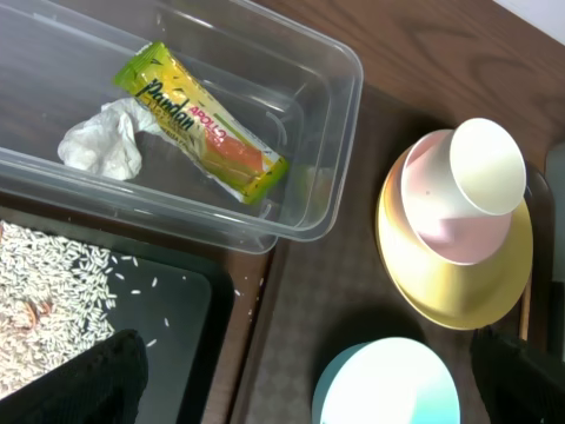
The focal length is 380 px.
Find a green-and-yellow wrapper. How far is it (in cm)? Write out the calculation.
Pixel: (213, 139)
Edges: (132, 59), (268, 188)
Span in pixels = √((268 - 132)² + (188 - 59)²) = 187 px
True span ≈ 13.2 cm
Depth = focal length · true span / span in pixels = 380 · 13.2 / 187 = 26.8 cm
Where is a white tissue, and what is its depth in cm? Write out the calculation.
Pixel: (98, 151)
Edges: (92, 117), (135, 176)
Span in pixels = √((135 - 92)² + (176 - 117)²) = 73 px
True span ≈ 4.7 cm
Depth = focal length · true span / span in pixels = 380 · 4.7 / 73 = 24.5 cm
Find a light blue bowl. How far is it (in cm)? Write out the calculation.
Pixel: (386, 383)
Edges: (319, 381), (452, 381)
Span in pixels = 452 - 319 = 133 px
True span ≈ 11.0 cm
Depth = focal length · true span / span in pixels = 380 · 11.0 / 133 = 31.4 cm
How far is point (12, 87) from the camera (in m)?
0.267
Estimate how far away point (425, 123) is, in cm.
39.4
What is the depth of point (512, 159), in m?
0.305
